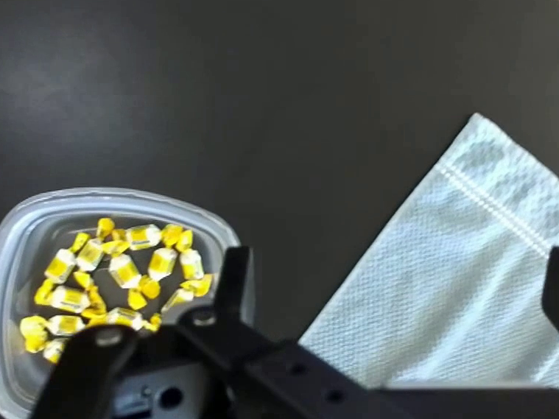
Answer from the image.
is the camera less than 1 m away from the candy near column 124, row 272 Yes.
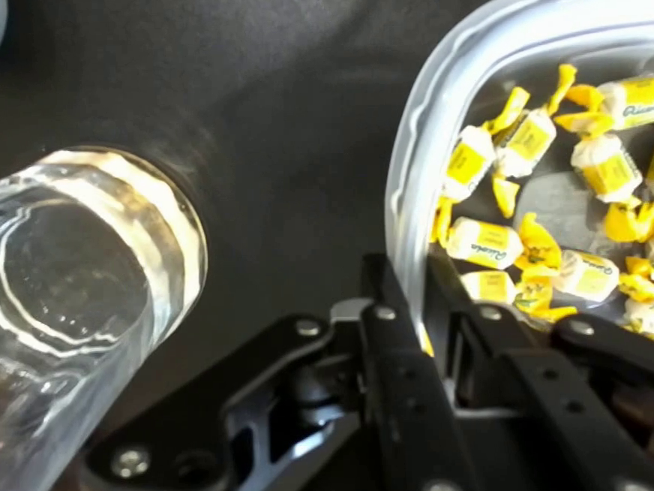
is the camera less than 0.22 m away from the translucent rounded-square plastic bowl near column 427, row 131 Yes.
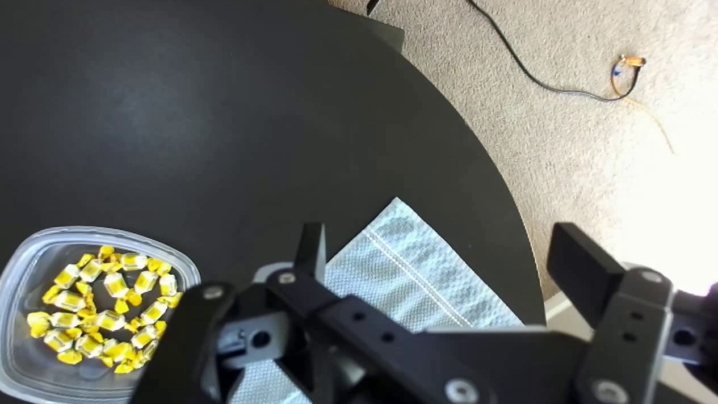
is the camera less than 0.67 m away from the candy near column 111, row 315 Yes.
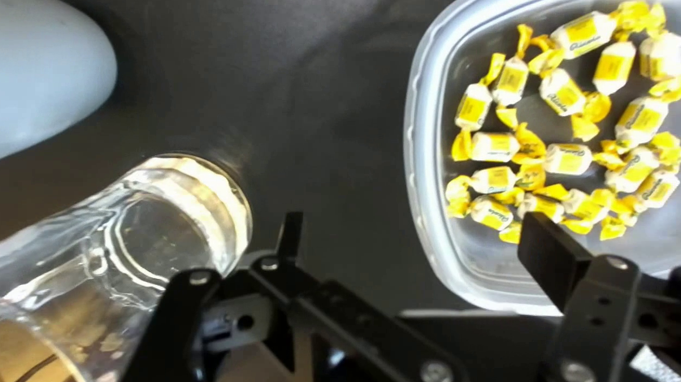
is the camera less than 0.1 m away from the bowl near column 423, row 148 No.
